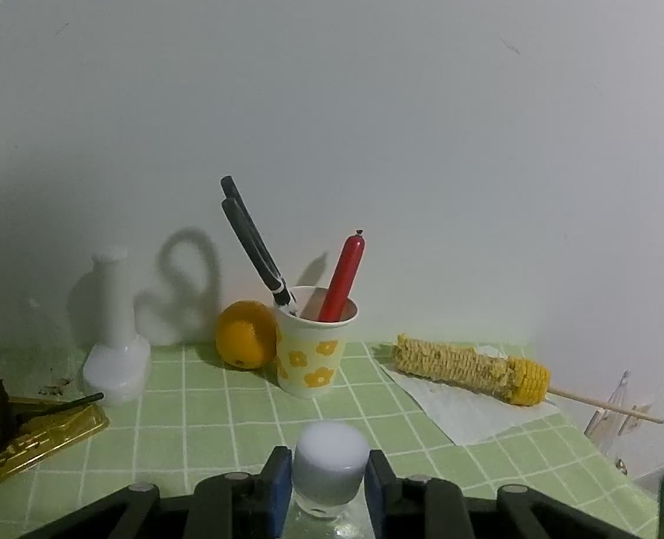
**Question:** Point to the table. Return JSON.
**Answer:** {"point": [212, 433]}

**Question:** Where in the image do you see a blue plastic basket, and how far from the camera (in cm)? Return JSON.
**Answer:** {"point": null, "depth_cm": null}

**Question:** Find the distance between the cap at 330,460 and the camera. Give it in cm. Return JSON.
**Answer:** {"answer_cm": 12.8}

